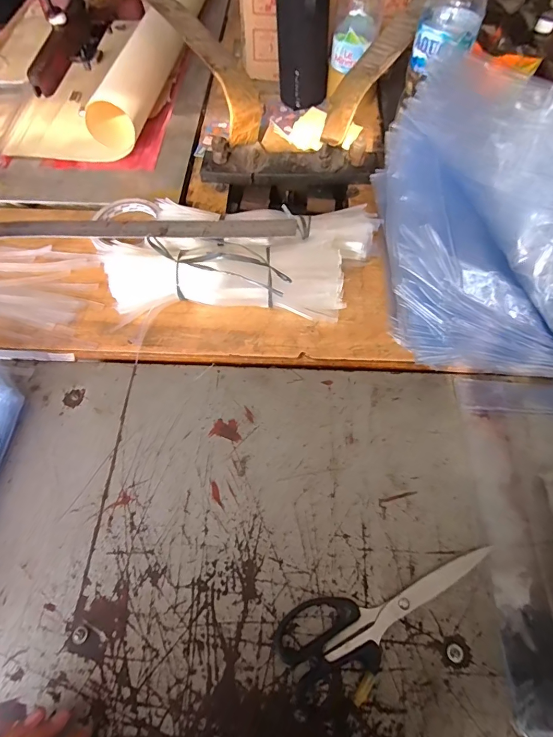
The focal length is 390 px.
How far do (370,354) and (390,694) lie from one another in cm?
29.2

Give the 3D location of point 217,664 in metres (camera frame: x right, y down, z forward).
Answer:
(-0.046, 0.231, 0.303)

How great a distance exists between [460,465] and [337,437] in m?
0.12

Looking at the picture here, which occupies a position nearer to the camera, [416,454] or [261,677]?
[261,677]

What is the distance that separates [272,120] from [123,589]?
2.161 feet

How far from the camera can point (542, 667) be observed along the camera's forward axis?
0.30 metres

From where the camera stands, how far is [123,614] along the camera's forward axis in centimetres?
31.9

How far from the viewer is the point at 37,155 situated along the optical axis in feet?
1.88

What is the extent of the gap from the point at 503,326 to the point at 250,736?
0.40 meters

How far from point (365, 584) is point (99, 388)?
1.059ft

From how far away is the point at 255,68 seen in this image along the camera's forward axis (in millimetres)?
651

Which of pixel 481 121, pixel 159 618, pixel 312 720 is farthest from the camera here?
pixel 481 121

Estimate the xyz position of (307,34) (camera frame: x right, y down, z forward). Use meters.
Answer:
(0.042, -0.457, 0.531)

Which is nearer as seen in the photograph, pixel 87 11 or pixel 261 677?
pixel 261 677

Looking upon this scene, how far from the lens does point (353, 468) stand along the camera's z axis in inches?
14.71

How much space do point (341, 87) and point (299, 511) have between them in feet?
1.75

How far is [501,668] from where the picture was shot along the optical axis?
299mm

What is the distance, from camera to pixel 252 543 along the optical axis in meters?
0.34

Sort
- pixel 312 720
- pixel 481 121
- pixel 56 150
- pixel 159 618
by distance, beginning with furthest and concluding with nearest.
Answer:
1. pixel 56 150
2. pixel 481 121
3. pixel 159 618
4. pixel 312 720

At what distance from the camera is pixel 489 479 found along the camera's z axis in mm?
365

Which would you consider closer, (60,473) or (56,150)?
(60,473)

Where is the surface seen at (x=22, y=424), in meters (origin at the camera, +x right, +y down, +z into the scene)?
(-0.259, 0.057, 0.395)

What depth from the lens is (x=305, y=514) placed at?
354 mm
